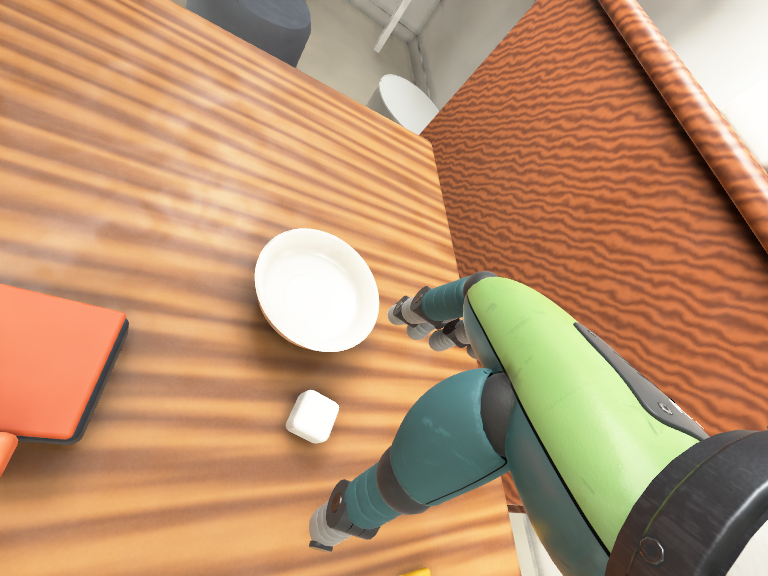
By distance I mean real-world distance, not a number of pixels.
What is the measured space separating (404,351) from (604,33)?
2.124ft

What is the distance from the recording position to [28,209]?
8.75 inches

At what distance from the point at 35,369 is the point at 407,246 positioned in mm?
333

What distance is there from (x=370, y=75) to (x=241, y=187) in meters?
2.228

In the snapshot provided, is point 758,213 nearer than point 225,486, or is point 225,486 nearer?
point 225,486

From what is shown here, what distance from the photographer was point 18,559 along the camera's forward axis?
164mm

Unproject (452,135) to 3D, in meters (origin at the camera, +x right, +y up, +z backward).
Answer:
(0.172, 0.382, -0.873)

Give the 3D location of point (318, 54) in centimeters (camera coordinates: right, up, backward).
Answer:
(-36.5, 130.1, -194.1)

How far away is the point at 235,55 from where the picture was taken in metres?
0.388

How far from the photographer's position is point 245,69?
0.388m

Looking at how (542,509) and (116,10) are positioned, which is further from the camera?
(116,10)

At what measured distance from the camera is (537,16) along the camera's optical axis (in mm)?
714

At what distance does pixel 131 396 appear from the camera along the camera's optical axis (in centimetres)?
21.3

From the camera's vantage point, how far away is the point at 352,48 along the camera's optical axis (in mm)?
2186

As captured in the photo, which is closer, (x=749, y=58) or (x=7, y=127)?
(x=7, y=127)

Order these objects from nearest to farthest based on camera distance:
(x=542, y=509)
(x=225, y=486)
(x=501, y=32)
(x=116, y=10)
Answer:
(x=542, y=509)
(x=225, y=486)
(x=116, y=10)
(x=501, y=32)

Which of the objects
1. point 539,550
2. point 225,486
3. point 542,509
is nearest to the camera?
point 542,509

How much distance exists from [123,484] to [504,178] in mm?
725

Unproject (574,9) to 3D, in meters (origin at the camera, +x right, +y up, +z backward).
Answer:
(0.352, 0.514, -0.643)

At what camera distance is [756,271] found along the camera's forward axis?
0.385m

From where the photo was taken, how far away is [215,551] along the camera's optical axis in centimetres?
20.6

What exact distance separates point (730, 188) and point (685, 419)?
480mm

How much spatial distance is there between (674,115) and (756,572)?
2.073ft
